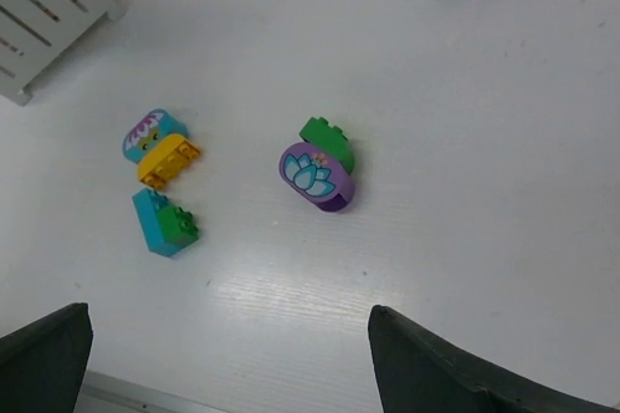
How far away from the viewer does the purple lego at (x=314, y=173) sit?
15.7 in.
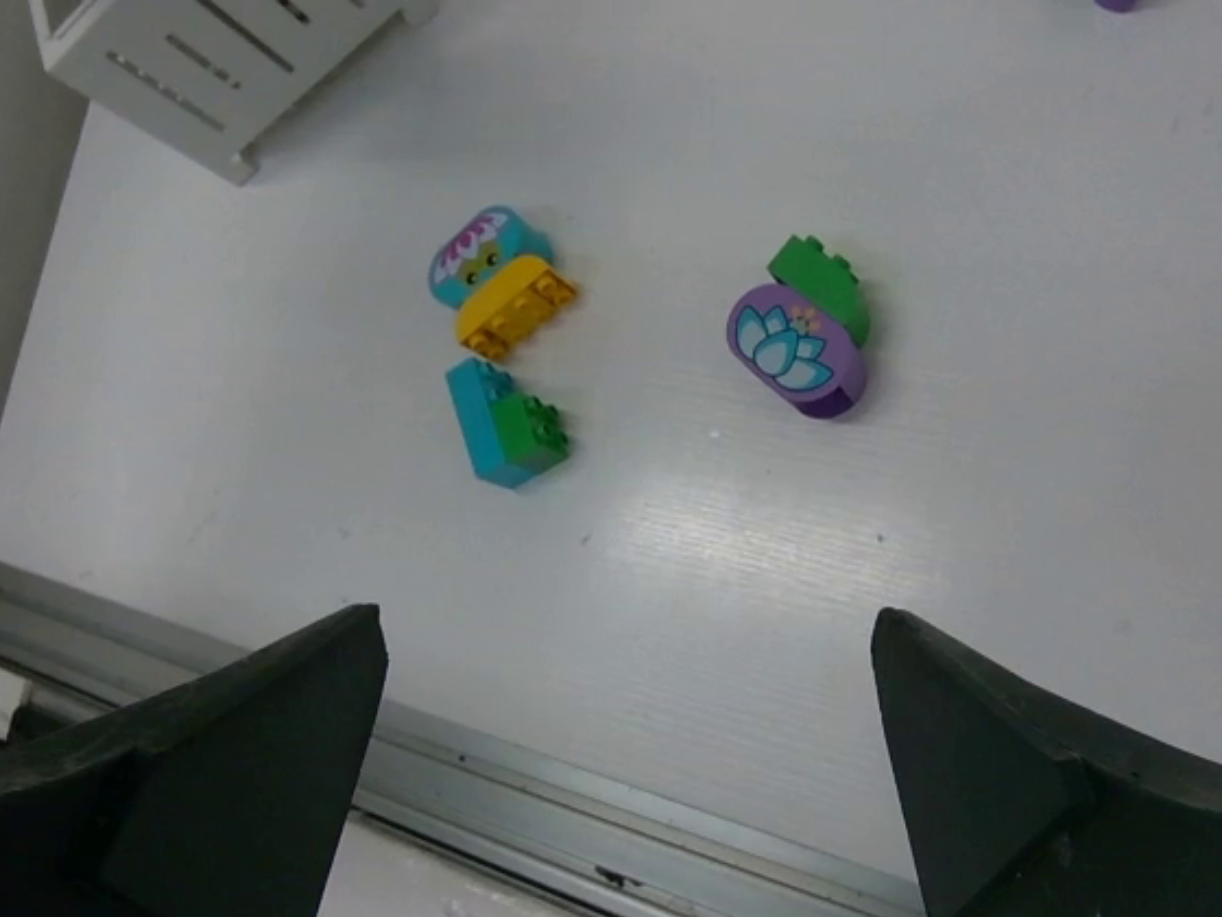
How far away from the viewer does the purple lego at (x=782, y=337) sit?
14.6 in.
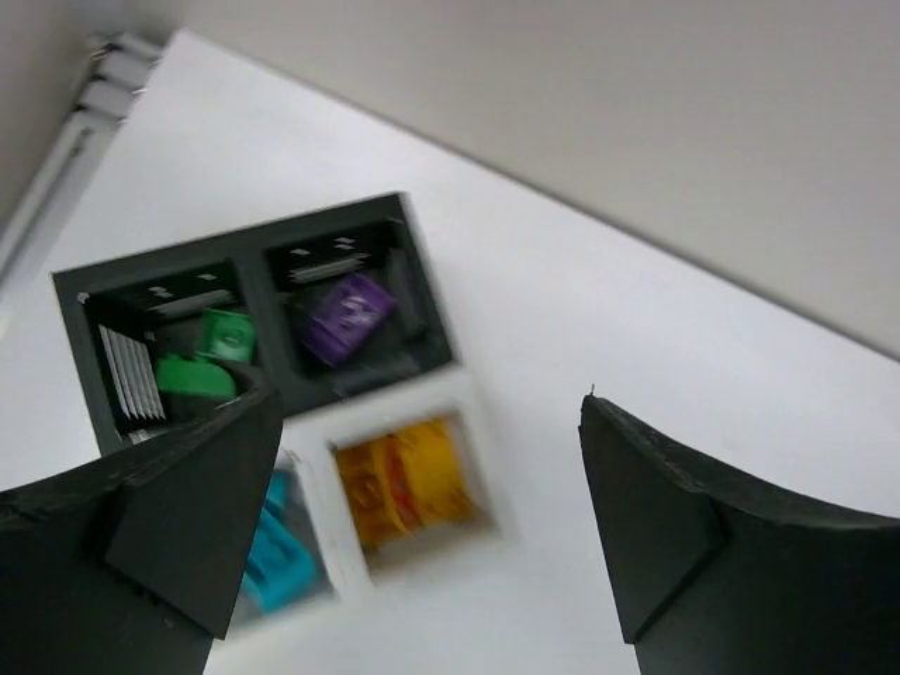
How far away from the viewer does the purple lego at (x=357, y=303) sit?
14.8 in.
